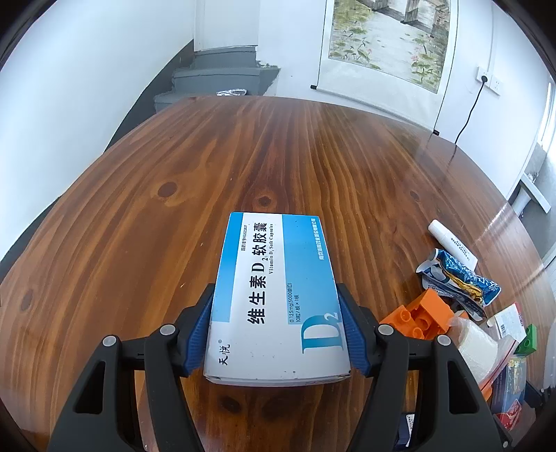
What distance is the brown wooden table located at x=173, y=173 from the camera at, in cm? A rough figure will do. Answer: It's about 24 cm away.
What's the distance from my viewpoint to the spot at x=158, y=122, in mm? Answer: I'd estimate 373 mm.
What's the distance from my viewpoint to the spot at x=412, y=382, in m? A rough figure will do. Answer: 0.10 m from the camera.
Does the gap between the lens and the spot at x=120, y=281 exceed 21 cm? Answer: nope
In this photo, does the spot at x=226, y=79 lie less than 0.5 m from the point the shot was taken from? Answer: nope
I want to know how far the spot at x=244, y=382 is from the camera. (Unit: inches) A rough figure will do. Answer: About 3 in from the camera.
